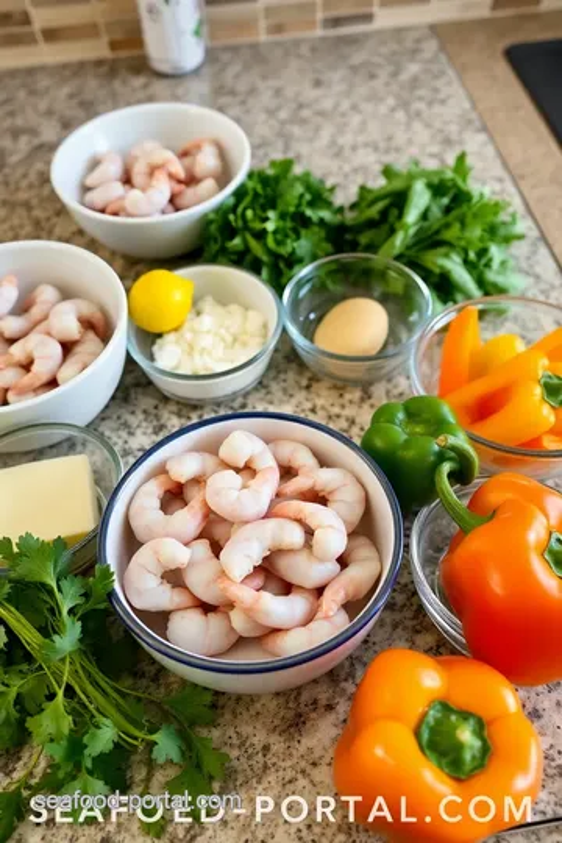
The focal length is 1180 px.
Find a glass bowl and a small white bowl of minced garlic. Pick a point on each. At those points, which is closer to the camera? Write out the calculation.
Glass bowl: pixel (430, 564), depth ~ 69.6 cm
Small white bowl of minced garlic: pixel (213, 337), depth ~ 78.2 cm
Depths: 69.6 < 78.2
Answer: glass bowl
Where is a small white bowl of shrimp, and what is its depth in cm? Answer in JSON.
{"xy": [252, 550], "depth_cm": 63.5}
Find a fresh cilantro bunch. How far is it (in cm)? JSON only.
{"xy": [439, 230], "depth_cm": 81.8}
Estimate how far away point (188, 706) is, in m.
0.63
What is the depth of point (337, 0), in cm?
102.8
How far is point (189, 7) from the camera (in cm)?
94.0
